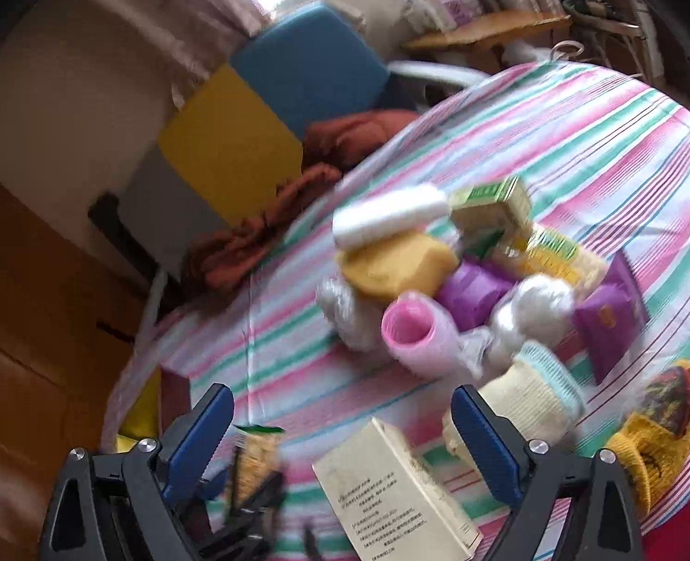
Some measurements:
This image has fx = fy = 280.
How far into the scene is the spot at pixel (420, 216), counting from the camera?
0.222 meters.

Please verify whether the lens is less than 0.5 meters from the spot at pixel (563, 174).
Yes.

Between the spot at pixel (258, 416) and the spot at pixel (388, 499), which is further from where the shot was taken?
The spot at pixel (258, 416).

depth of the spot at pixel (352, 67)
0.708 meters.

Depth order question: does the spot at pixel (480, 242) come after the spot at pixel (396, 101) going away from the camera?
No.

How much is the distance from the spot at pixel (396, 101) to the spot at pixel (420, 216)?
0.778 meters.

